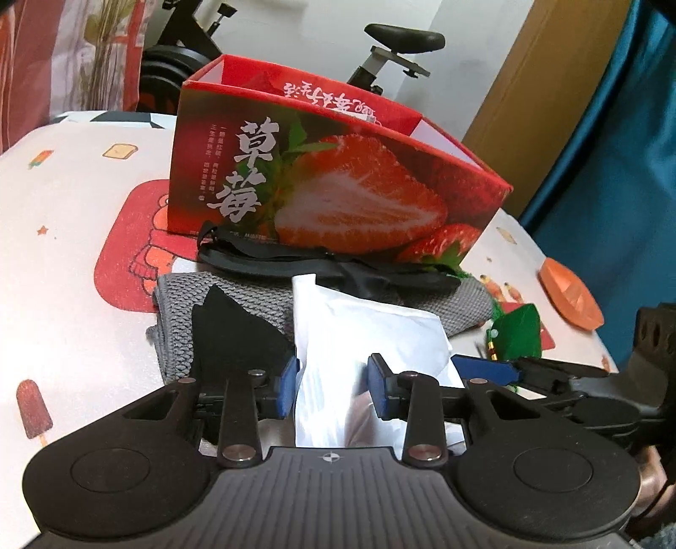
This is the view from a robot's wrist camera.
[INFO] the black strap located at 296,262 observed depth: 23.3 cm
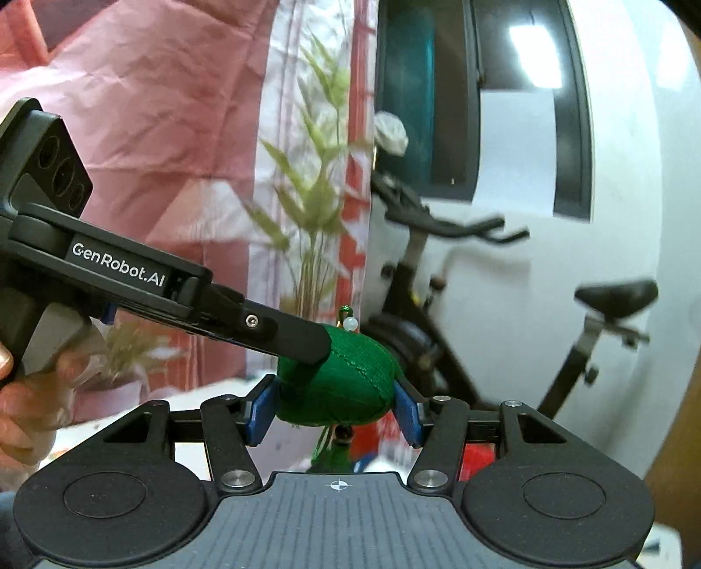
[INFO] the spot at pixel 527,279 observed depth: 99.0 cm
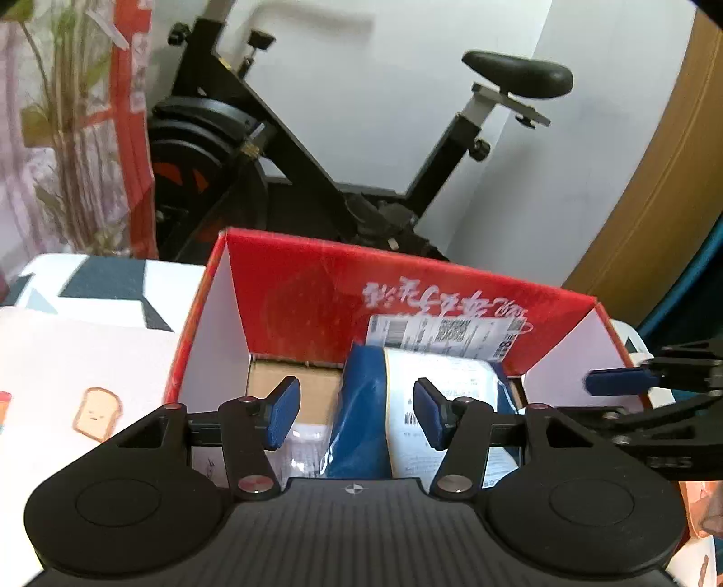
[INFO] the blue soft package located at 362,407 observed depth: 21.3 cm
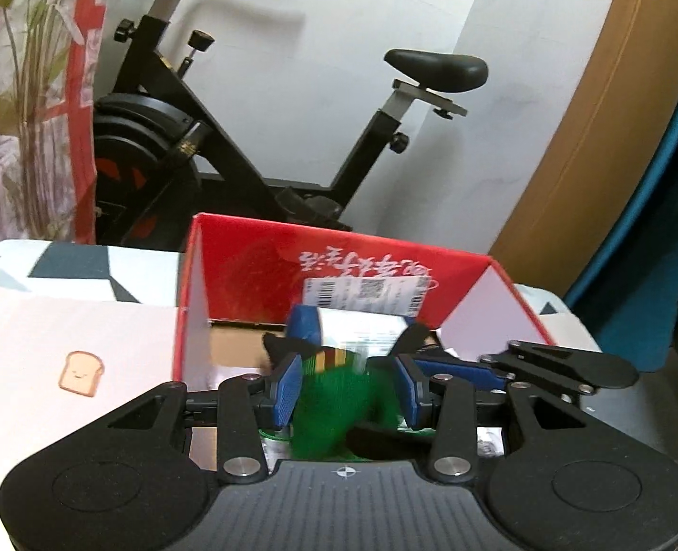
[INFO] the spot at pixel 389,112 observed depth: 77.7 cm
